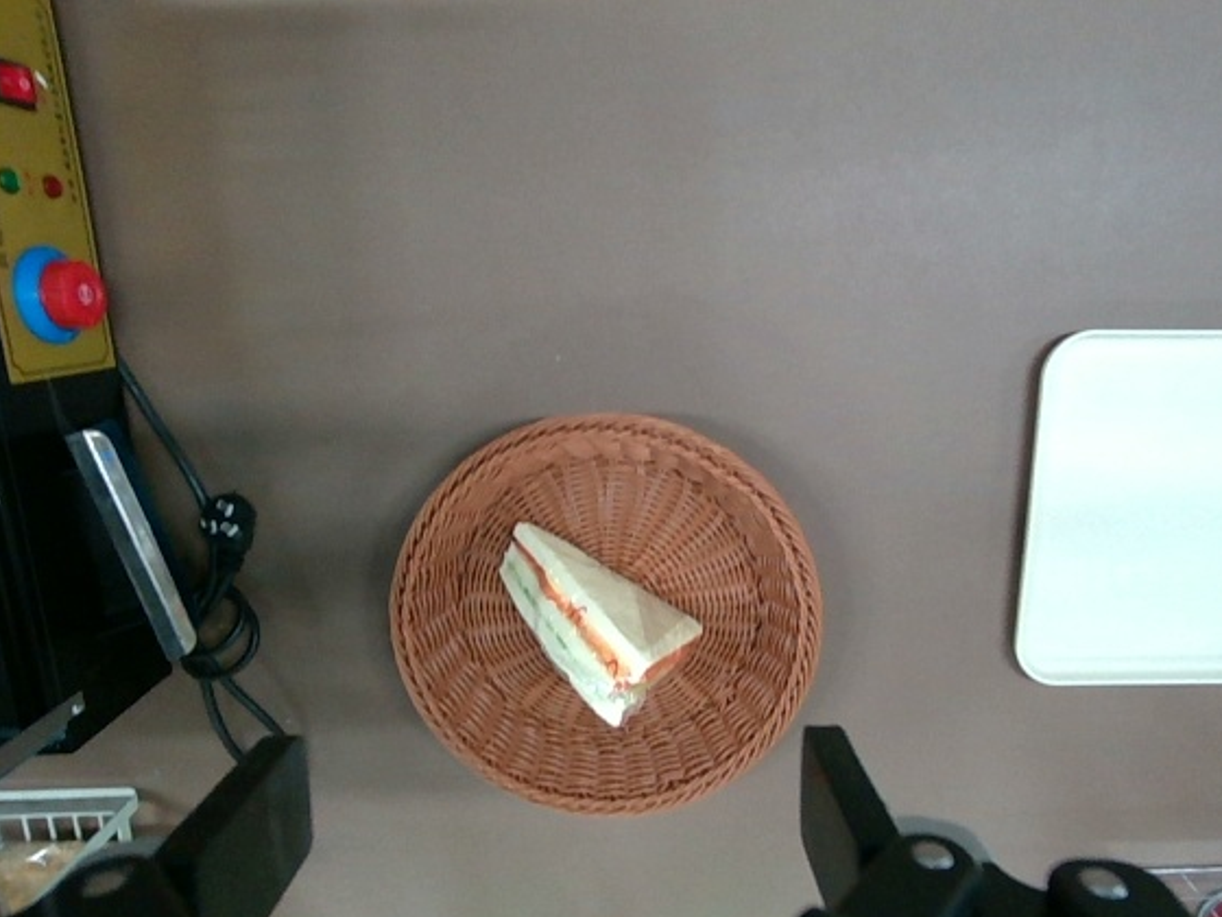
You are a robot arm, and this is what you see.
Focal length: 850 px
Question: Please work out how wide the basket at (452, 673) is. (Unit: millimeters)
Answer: 293 millimeters

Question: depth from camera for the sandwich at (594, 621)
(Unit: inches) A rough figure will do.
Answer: 21 inches

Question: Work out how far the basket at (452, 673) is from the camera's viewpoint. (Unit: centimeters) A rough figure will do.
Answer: 61 centimeters

